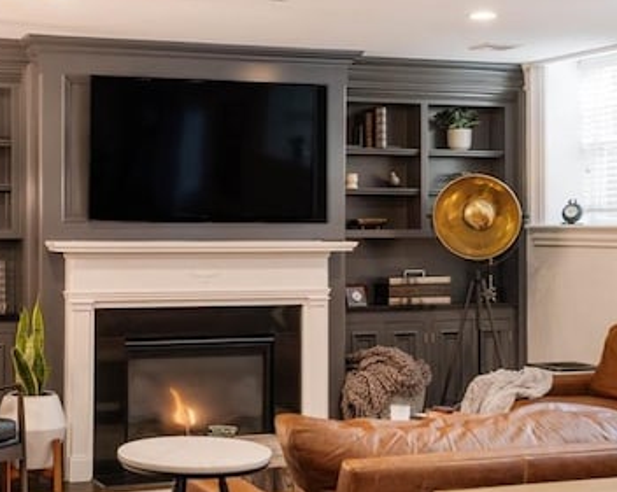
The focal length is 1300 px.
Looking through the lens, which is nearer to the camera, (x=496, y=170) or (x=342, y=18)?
(x=342, y=18)

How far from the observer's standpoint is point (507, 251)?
876cm

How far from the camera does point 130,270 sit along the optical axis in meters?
7.48

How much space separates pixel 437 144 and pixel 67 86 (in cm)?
266

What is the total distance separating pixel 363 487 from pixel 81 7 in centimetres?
366

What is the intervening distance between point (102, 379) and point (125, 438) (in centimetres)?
38

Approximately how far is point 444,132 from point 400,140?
1.00 ft

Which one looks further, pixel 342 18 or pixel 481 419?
pixel 342 18

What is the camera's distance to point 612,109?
8.27 metres

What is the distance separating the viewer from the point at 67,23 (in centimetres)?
692

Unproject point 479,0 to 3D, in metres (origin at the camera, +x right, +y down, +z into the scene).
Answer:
(0.82, -1.18, 6.26)

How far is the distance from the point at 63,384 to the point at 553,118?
11.8 ft

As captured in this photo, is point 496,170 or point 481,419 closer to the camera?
point 481,419

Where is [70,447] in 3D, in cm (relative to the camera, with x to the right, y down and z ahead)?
(-135, 114, 735)

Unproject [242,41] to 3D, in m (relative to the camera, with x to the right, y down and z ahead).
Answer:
(-0.39, -1.20, 7.60)

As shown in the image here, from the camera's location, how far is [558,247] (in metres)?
8.48

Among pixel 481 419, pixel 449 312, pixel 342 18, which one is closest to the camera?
pixel 481 419

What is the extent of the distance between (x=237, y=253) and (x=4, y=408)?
65.0 inches

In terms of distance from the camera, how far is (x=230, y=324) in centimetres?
782

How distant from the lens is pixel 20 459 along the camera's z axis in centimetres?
661

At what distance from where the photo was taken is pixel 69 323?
7.36 m

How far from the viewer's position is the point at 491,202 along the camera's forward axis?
26.4 ft

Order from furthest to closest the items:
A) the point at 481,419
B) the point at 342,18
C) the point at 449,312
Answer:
the point at 449,312 → the point at 342,18 → the point at 481,419
